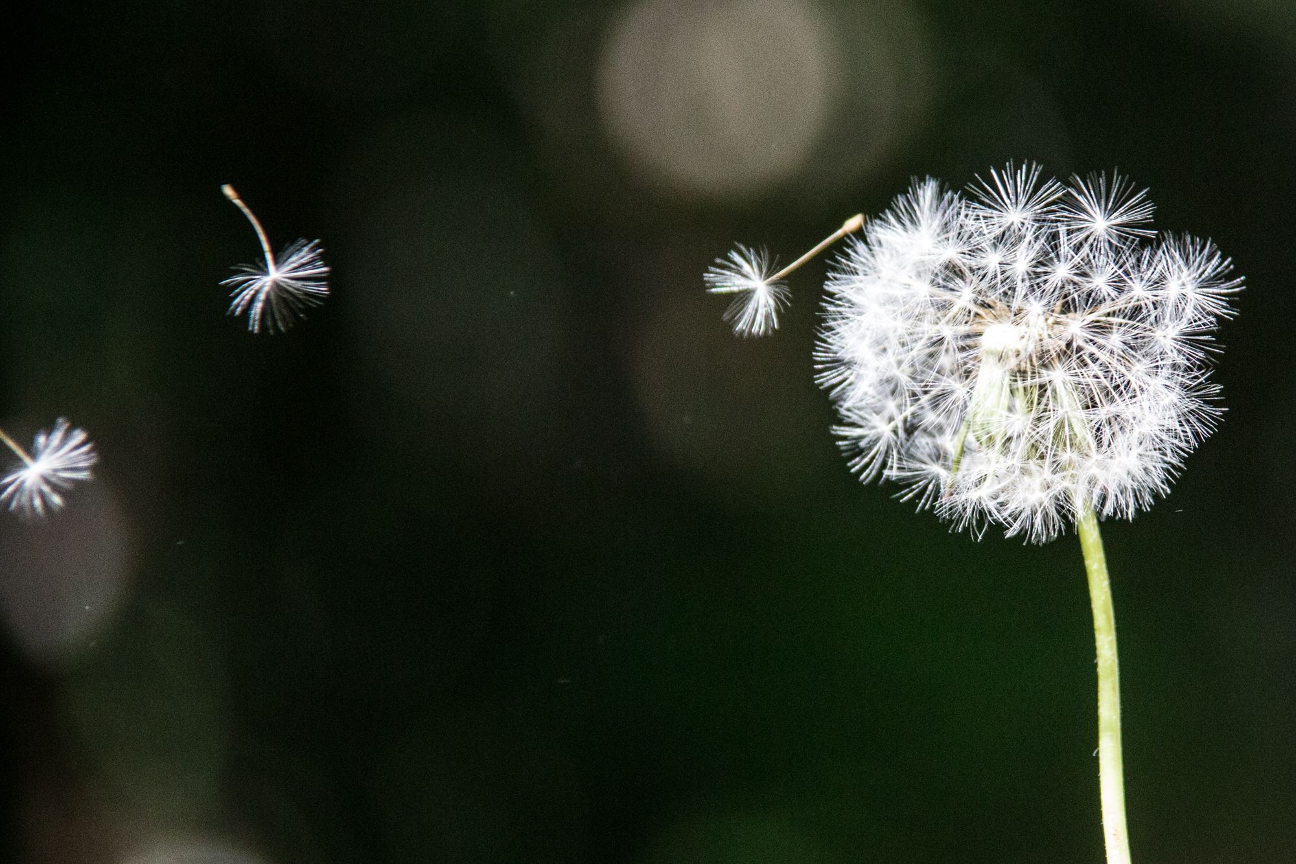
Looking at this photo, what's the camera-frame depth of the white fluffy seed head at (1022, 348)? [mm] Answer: Close to 137 millimeters.
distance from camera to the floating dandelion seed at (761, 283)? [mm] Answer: Roughly 161 millimeters.
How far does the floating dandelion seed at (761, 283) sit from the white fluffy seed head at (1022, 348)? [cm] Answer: Straight line: 3.5 centimeters.
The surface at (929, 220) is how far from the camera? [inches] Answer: It's 6.1 inches away.
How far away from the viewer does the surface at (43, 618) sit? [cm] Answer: Roughly 22.9 centimeters from the viewpoint.
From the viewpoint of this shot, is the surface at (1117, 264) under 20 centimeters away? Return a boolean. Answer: True
